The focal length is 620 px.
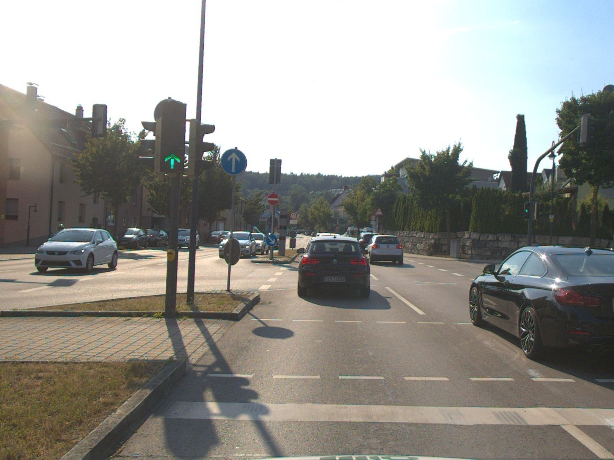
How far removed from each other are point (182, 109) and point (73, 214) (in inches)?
1554

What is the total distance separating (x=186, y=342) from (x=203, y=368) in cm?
146

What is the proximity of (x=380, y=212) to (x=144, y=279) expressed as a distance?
48.5 metres

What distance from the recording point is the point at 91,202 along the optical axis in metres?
49.7

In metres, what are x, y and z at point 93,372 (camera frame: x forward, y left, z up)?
(6.01, 2.03, -1.30)

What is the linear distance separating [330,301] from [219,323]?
13.0 ft

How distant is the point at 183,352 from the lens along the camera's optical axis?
762cm

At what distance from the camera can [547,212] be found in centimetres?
3776

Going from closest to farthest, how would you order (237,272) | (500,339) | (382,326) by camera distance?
(500,339) < (382,326) < (237,272)

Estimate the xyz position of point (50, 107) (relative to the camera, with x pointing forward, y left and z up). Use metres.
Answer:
(51.63, 20.96, 9.58)

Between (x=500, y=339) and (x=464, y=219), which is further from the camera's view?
(x=464, y=219)

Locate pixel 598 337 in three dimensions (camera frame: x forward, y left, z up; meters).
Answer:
(6.57, -3.15, -1.11)

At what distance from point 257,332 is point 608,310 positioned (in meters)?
4.87

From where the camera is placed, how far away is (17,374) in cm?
599

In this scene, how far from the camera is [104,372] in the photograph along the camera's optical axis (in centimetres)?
612

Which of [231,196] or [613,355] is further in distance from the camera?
[231,196]

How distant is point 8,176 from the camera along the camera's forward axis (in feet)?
142

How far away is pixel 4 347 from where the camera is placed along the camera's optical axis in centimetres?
783

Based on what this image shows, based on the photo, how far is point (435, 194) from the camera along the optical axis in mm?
42988

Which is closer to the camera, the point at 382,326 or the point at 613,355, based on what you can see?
the point at 613,355

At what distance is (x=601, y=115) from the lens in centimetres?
3569

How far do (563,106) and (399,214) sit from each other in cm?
2470

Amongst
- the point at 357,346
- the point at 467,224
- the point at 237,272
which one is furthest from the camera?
the point at 467,224
